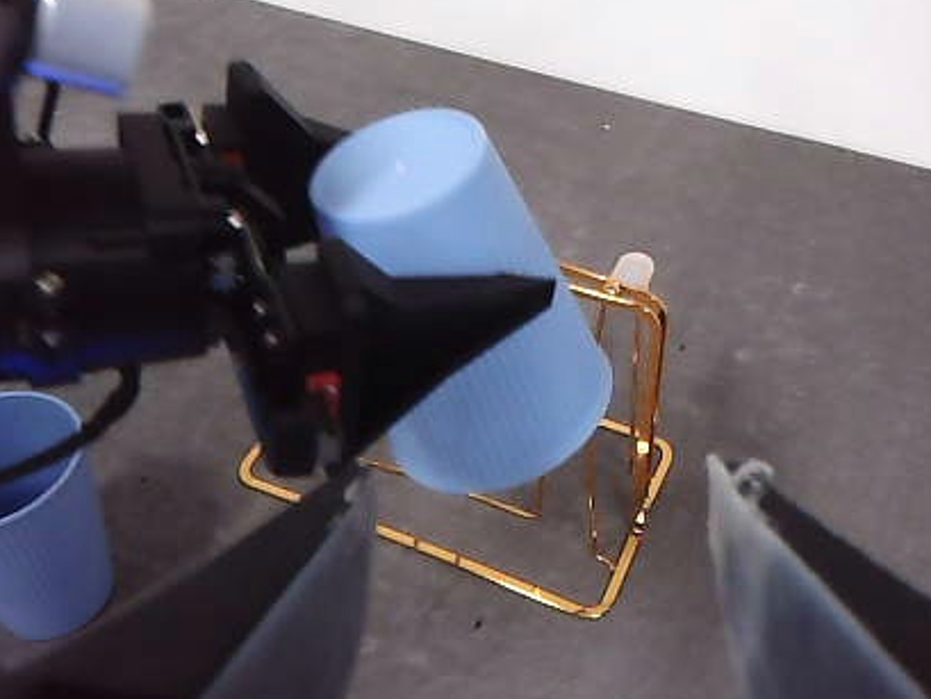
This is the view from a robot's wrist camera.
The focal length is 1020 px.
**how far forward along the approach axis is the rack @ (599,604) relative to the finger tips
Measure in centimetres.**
33.3 cm

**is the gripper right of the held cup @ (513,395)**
yes

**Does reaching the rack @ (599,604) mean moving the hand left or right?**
right

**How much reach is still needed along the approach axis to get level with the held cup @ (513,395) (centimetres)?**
20.0 cm

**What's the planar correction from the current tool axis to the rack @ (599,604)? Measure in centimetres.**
2.0 cm to the right; 27.3 cm down

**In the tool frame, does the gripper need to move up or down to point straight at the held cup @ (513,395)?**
down

